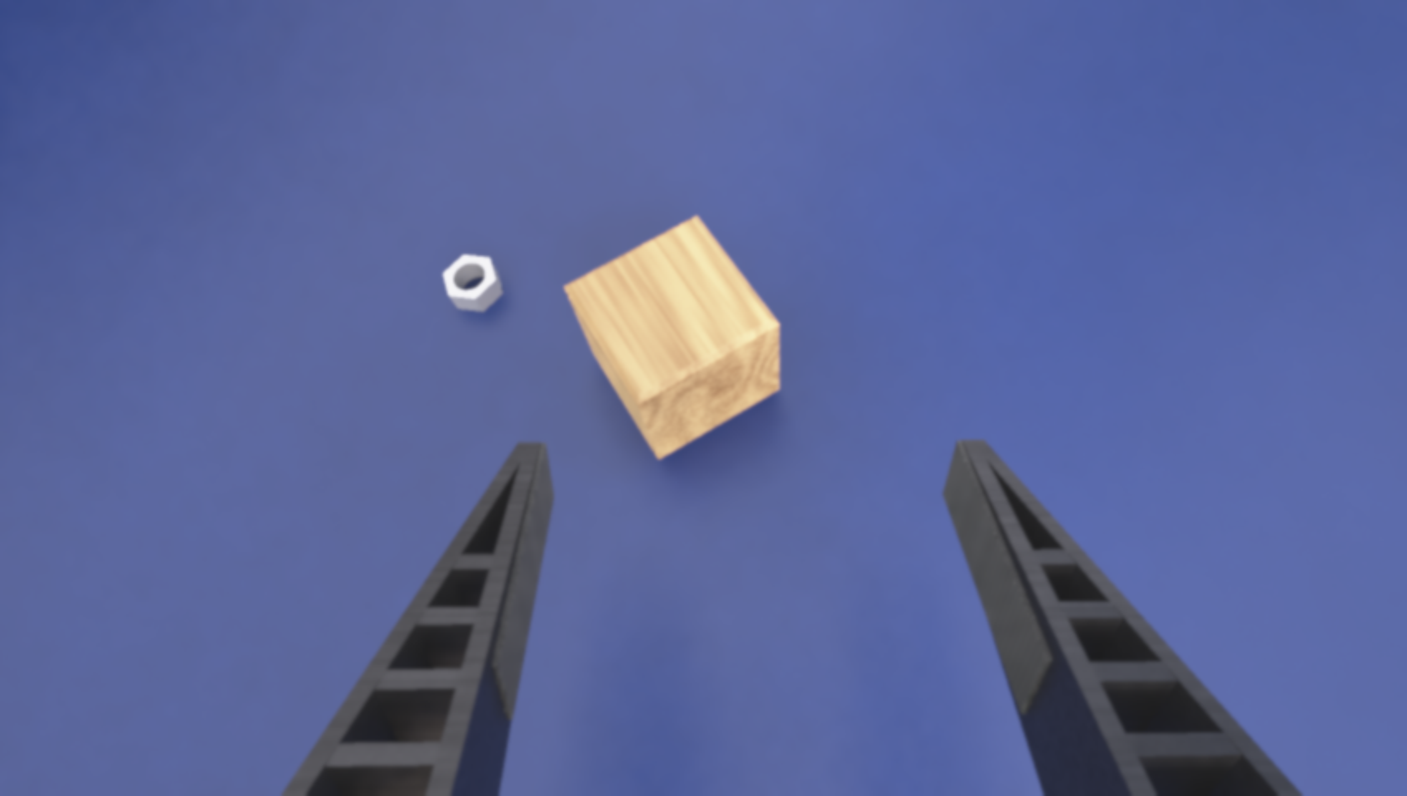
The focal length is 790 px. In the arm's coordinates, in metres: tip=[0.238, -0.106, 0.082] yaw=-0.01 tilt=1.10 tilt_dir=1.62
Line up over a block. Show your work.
Block: pixel (679, 335)
Going straight down, the gripper lands at: (757, 546)
Error right in the image ≈ -0.013 m
Error up in the image ≈ 0.036 m
Image right, in the arm's axes = (cos(yaw), sin(yaw)) = (cos(-0.01), sin(-0.01)) = (1.000, -0.010)
Image up, in the arm's axes = (-sin(yaw), cos(yaw)) = (0.010, 1.000)
Move = error right × image right + error up × image up = -0.013 × (1.000, -0.010) + 0.036 × (0.010, 1.000) = (-0.013, 0.036) m
Target = tip + move = (0.238, -0.106) + (-0.013, 0.036) = (0.225, -0.070) m
Length of the move = √((-0.013)² + 0.036²) = 0.038 m
Lined up to begin with (within 0.02 m)? 0.038 ≥ 0.02, so no
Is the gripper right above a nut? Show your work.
Nut: pixel (468, 272)
Going straight down, the gripper lands at: (757, 546)
Error right in the image ≈ -0.075 m
Error up in the image ≈ 0.077 m
Image right, in the arm's axes = (cos(yaw), sin(yaw)) = (cos(-0.01), sin(-0.01)) = (1.000, -0.010)
Image up, in the arm's axes = (-sin(yaw), cos(yaw)) = (0.010, 1.000)
Move = error right × image right + error up × image up = -0.075 × (1.000, -0.010) + 0.077 × (0.010, 1.000) = (-0.074, 0.078) m
Target = tip + move = (0.238, -0.106) + (-0.074, 0.078) = (0.164, -0.028) m
Length of the move = √((-0.074)² + 0.078²) = 0.108 m
Lined up (within 0.02 m)? 0.108 ≥ 0.02, so no
